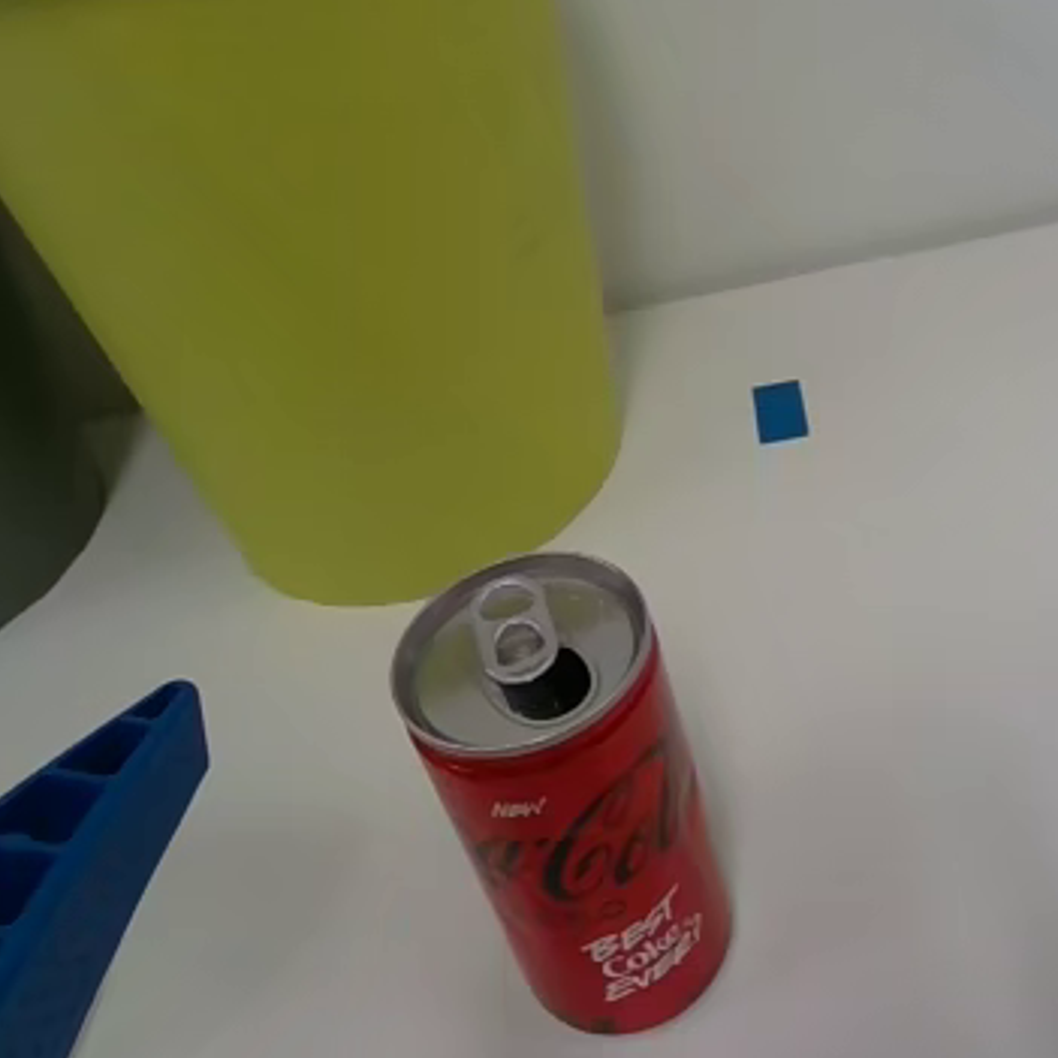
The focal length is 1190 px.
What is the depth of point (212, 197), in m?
0.313
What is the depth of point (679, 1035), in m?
0.267
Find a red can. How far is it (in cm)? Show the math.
Pixel: (568, 791)
Edges: (466, 845), (687, 747)
Span in the image = sqrt((687 - 466)^2 + (845 - 747)^2) = 242 px
True span ≈ 4.8 cm
Distance = focal length * true span / span in the image = 1190 * 4.8 / 242 = 23.6 cm
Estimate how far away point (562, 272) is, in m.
0.393
